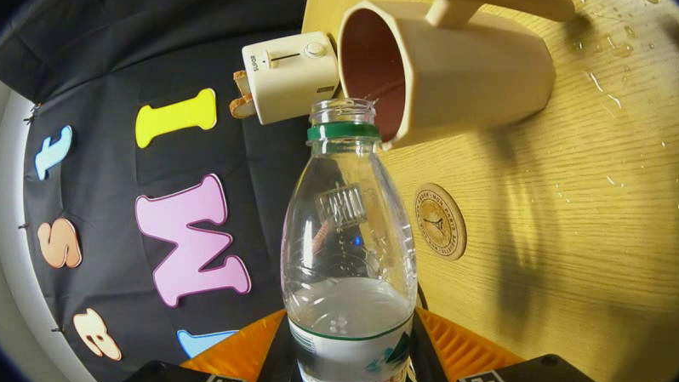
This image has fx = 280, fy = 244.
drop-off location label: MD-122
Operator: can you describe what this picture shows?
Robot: A gripper holds a clear plastic bottle with some liquid in it near a cream mug on a wet wooden surface, with colourful letters on a black cloth behind.
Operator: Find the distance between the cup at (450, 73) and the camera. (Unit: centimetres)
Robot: 8.9 cm
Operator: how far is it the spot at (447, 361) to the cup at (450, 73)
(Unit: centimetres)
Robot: 12.4 cm
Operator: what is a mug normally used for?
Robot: holding drinks
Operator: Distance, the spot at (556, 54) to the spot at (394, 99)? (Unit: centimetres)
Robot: 10.8 cm
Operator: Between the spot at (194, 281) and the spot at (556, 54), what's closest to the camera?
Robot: The spot at (556, 54)
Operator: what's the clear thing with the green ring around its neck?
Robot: a plastic bottle
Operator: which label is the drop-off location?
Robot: MD-122
